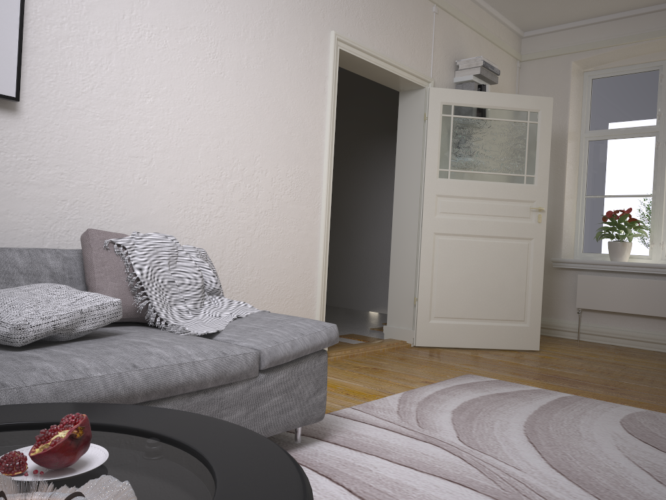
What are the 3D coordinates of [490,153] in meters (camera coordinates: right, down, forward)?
(1.14, -0.82, 4.86)

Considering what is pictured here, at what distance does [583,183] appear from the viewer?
6.16 metres

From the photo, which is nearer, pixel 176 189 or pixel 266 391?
pixel 266 391

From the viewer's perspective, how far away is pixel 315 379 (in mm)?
2264

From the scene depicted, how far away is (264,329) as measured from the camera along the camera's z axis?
2258 millimetres

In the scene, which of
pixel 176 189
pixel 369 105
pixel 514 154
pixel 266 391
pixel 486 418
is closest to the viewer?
pixel 266 391

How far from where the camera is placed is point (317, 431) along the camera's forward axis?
249 cm

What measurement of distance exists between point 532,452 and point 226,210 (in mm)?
2048

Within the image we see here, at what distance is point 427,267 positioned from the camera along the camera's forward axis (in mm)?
4797

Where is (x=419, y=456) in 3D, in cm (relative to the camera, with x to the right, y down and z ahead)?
(25, 80, 225)

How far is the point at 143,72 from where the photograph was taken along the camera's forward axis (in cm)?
288

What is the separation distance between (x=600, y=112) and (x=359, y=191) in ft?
10.0

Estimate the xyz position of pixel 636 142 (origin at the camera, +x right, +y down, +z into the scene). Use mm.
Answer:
(2851, -1095, 5861)

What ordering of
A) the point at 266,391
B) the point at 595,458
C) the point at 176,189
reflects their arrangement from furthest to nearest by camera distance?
the point at 176,189, the point at 595,458, the point at 266,391

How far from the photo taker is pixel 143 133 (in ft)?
9.51

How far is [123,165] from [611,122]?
505 centimetres

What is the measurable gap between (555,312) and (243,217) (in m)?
3.80

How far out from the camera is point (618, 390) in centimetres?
361

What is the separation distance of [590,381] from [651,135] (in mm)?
3107

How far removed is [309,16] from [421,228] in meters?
1.91

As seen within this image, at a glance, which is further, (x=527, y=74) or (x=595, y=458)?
(x=527, y=74)

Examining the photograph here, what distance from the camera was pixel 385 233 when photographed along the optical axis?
7.34 metres

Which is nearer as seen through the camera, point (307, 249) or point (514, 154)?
point (307, 249)
